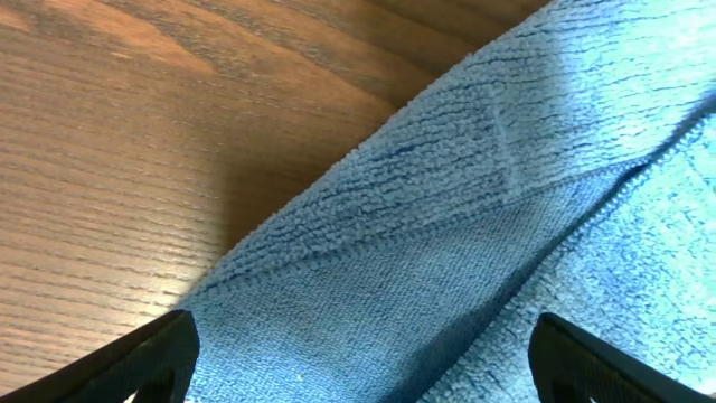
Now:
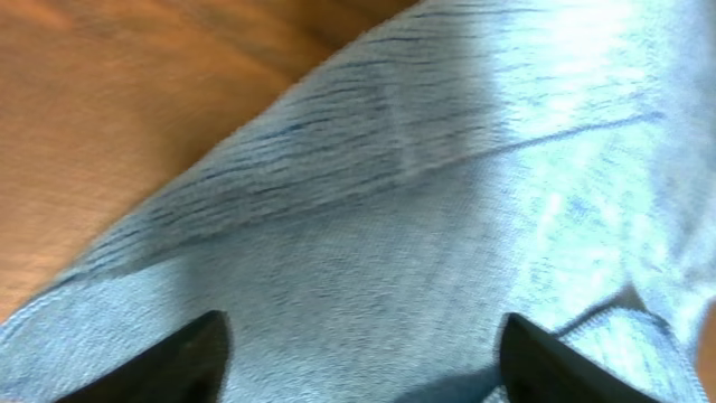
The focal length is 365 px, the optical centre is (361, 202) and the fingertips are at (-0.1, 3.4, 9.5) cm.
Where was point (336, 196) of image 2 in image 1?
[444, 215]
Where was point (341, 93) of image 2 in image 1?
[447, 115]
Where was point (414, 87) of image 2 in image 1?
[519, 106]
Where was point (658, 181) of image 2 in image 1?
out of view
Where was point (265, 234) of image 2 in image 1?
[373, 251]
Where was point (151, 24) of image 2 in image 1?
[278, 63]
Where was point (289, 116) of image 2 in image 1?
[395, 140]
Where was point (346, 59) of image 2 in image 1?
[450, 82]
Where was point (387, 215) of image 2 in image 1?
[488, 235]
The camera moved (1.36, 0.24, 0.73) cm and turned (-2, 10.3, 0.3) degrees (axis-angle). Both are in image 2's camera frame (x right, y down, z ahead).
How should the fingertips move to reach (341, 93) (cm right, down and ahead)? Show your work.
Same point in image 1: (447, 115)
Lens distortion: small
With the camera's turn undone = (447, 115) rotated by (2, -10.3, -0.3) degrees = (380, 104)
Disparity in x = 380 - 341 = 39 px
Pixels from centre = 380 - 361 = 19 px
Depth = (focal length × move right - pixels from centre × move ahead) / disparity = (365 × 1.36 - 19 × 0.73) / 39 = (496.4 - 13.87) / 39 = 482.53 / 39 = 12.4 cm
Right of the camera = (x - centre x) × depth / focal length = (341 - 361) × 12.4 / 365 = -0.7 cm
Down from the camera = (y - centre y) × depth / focal length = (93 - 202) × 12.4 / 365 = -3.7 cm
Offset = (right, down, depth) - fingertips = (-0.7, -3.7, 12.4) - (-0.1, 3.4, 9.5) = (-0.6, -7.1, 2.9) cm
If I closed now, would that point be between the fingertips? no
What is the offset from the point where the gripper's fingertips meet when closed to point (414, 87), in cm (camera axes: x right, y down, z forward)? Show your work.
Same point in image 1: (519, 106)
Lens distortion: small
With the camera's turn undone = (519, 106) rotated by (2, -10.3, -0.3) degrees = (447, 98)
Disparity in x = 447 - 414 = 33 px
Pixels from centre = 447 - 361 = 86 px
Depth = (focal length × move right - pixels from centre × move ahead) / disparity = (365 × 1.36 - 86 × 0.73) / 33 = (496.4 - 62.78) / 33 = 433.62 / 33 = 13.1 cm
Right of the camera = (x - centre x) × depth / focal length = (414 - 361) × 13.1 / 365 = 1.9 cm
Down from the camera = (y - centre y) × depth / focal length = (87 - 202) × 13.1 / 365 = -4.1 cm
Offset = (right, down, depth) - fingertips = (1.9, -4.1, 13.1) - (-0.1, 3.4, 9.5) = (2.0, -7.5, 3.6) cm
If I closed now, would that point be between the fingertips? no
